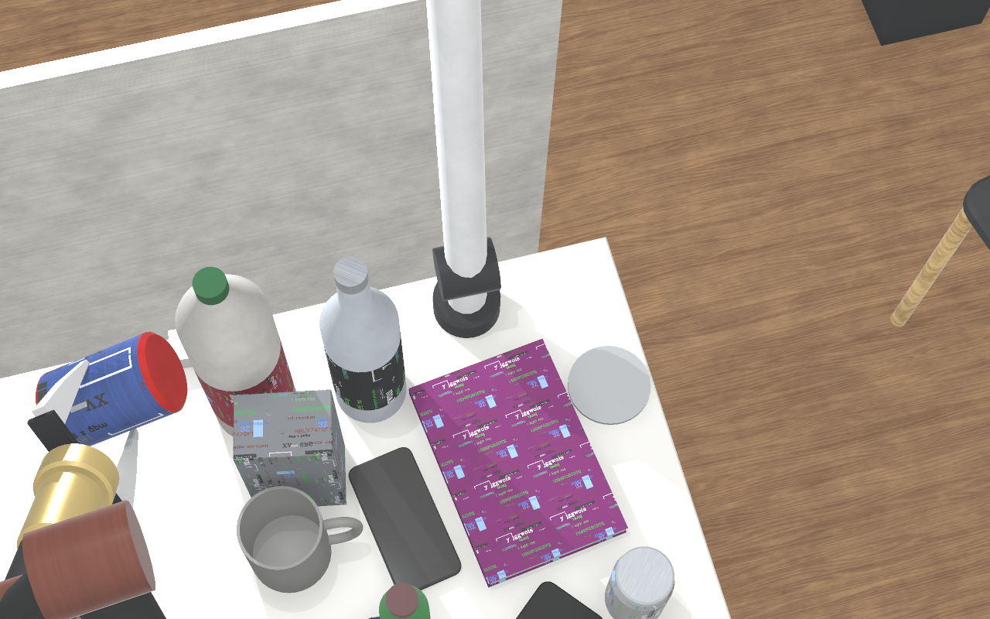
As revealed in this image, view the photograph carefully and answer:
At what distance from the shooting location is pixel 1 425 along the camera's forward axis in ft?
5.17

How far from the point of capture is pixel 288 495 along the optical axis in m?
1.47

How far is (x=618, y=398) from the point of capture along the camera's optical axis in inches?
62.71

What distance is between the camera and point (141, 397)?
125.4 centimetres

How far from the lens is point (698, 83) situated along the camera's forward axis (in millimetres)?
2855

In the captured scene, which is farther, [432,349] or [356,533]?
[432,349]

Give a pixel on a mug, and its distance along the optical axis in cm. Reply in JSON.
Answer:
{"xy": [288, 538], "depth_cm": 152.7}

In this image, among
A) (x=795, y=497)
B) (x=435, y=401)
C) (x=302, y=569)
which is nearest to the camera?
(x=302, y=569)

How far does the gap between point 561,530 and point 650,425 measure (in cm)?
15.6

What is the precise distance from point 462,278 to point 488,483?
0.21m

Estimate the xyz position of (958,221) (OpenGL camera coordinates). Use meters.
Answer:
(0.714, 0.135, -2.298)

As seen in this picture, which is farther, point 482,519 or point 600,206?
point 600,206

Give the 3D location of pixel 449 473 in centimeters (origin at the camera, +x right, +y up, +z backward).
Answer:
(-4.7, -16.9, -154.3)

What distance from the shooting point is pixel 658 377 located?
2.62 metres

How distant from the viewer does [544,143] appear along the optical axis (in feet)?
6.39

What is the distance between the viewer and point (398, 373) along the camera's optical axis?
59.28 inches

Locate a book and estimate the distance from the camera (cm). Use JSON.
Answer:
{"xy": [517, 462], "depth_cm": 154.9}

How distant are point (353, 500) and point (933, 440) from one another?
4.492 ft

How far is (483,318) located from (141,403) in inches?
17.61
